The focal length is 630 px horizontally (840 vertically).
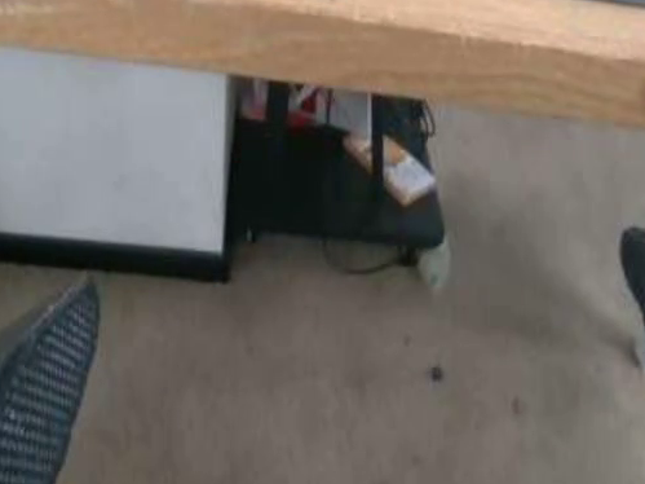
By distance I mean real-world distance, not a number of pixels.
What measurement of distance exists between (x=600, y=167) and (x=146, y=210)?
1.100 meters

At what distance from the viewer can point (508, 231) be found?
53.45 inches

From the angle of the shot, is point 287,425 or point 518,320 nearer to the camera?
point 287,425

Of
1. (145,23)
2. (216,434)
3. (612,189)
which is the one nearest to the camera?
(145,23)

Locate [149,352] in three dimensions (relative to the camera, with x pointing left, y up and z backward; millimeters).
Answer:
(287, -138, -1027)

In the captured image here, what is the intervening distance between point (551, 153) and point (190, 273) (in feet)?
3.061

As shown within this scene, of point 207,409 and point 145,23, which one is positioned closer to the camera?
point 145,23

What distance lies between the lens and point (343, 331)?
1121mm

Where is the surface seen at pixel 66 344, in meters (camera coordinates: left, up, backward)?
(0.043, -0.013, -0.104)

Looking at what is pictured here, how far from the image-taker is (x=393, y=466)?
979 millimetres

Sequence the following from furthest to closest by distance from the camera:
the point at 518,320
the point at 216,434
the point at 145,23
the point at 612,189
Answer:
the point at 612,189 > the point at 518,320 > the point at 216,434 > the point at 145,23

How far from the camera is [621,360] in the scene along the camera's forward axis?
3.937 ft

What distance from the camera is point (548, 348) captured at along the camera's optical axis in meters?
1.183

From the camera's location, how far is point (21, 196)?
105.3cm

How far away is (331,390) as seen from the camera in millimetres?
1040

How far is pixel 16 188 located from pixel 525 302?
0.950m

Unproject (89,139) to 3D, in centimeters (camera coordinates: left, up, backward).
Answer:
(38.0, 12.4, -100.4)

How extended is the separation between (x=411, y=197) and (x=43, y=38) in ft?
3.536

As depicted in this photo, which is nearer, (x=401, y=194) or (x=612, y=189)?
(x=401, y=194)

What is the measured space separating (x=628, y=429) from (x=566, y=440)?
129mm

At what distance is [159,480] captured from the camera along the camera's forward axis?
0.898 meters

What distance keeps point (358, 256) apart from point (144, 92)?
485 mm

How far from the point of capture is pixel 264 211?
3.854ft
